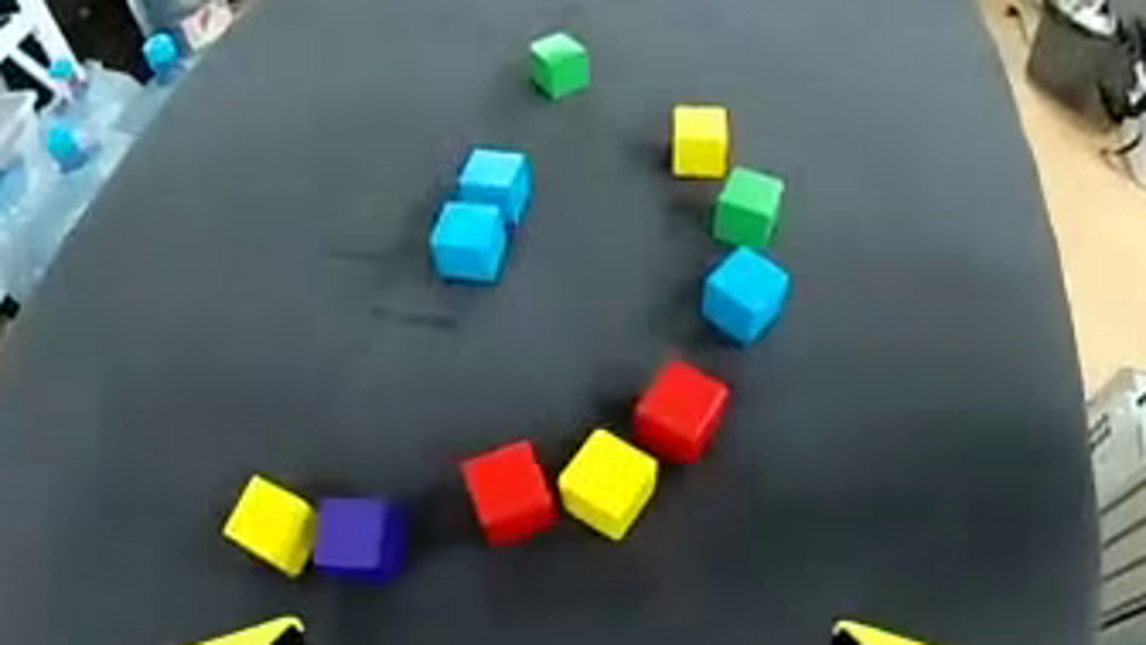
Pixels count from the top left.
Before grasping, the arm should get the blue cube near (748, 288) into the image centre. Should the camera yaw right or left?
right

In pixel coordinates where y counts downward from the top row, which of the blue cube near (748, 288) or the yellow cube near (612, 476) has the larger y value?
the yellow cube

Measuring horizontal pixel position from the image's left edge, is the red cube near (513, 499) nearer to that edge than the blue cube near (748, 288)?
yes

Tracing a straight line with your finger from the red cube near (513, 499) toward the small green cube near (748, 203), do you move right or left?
right

